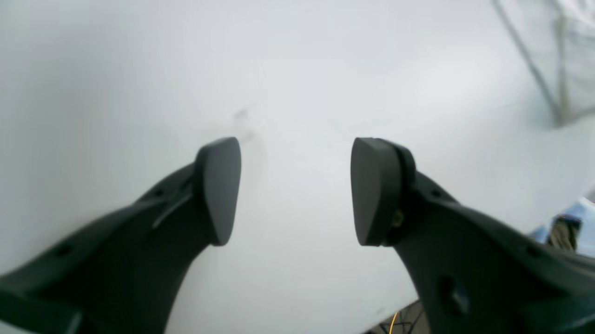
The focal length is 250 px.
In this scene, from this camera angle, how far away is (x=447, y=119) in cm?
20.5

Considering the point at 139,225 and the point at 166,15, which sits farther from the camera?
the point at 166,15

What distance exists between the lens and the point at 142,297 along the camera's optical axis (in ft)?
0.21

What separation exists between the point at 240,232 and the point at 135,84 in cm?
13.1

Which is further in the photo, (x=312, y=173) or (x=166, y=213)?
(x=312, y=173)

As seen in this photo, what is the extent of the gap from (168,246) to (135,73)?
0.530 ft

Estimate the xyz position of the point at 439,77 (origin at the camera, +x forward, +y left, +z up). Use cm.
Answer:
(20.0, -10.8, 7.3)

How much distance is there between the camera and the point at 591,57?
0.22m

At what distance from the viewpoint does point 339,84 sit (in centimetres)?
19.0

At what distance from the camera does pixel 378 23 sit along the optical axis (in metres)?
0.19

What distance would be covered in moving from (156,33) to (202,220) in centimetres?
16.5

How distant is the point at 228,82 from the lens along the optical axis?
0.18 meters

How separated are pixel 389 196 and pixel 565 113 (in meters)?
0.26

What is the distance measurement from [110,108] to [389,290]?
24.9 cm

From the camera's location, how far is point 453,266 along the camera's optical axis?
6.7cm

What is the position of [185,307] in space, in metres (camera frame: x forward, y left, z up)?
(0.182, 0.085, -0.100)

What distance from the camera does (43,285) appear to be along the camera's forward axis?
0.04 meters

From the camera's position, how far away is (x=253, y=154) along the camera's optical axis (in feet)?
0.62

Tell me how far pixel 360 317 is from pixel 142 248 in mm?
186

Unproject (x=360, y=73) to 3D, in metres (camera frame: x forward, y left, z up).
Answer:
(0.191, -0.044, 0.073)
